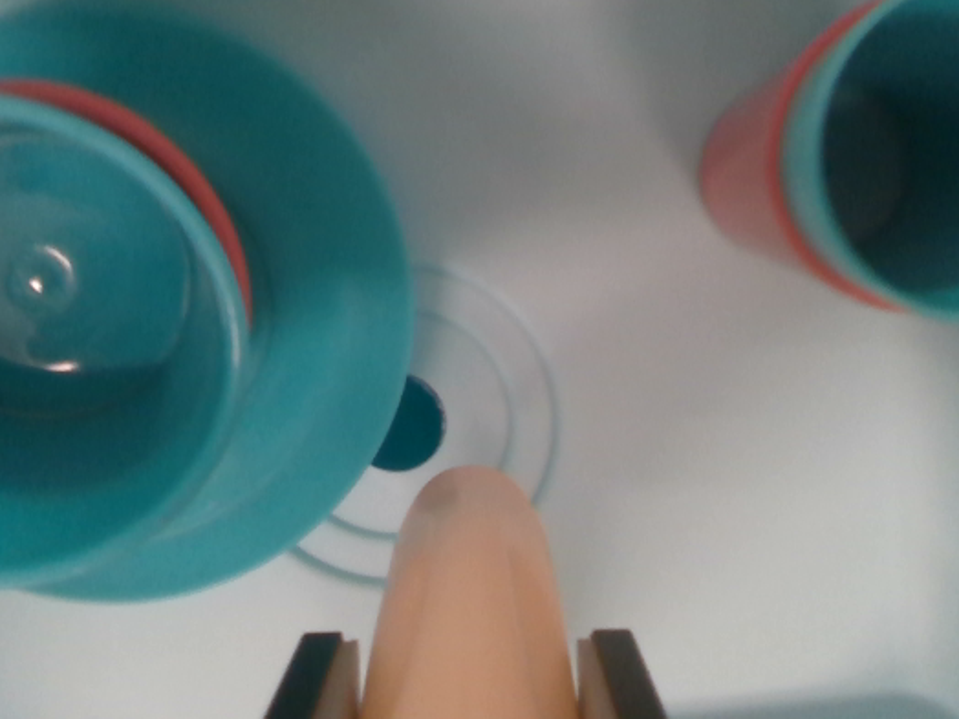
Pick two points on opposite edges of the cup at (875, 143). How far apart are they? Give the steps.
Real size ≈ 3.7 cm
Endpoints: (875, 2), (875, 304)
Apparent size = 304 − 2 = 302 px
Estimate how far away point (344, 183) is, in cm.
18.6
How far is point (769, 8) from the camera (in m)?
0.198
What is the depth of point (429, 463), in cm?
20.5
